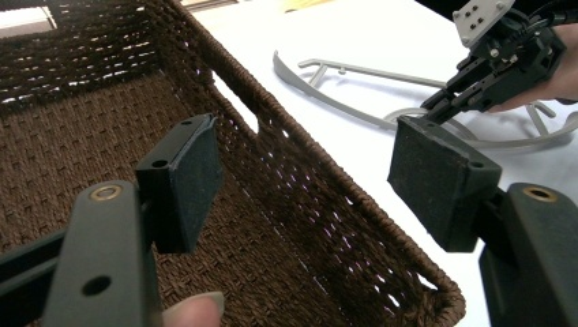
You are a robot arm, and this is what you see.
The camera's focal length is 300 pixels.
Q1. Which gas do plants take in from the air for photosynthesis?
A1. Carbon dioxide

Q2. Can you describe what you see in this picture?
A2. My gripper's dark jaws are on either side of a brown woven basket's edge, while another gripper at the upper right reaches towards grey, curved plastic-looking items on a white surface.

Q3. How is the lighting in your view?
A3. It's bright, with the white surface looking washed out in places.

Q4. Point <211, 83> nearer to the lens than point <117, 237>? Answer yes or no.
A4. no

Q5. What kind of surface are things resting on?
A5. A plain white surface

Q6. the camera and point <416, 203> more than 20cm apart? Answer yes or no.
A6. no

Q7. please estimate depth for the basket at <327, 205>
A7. 17.9cm

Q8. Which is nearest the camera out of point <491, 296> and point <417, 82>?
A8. point <491, 296>

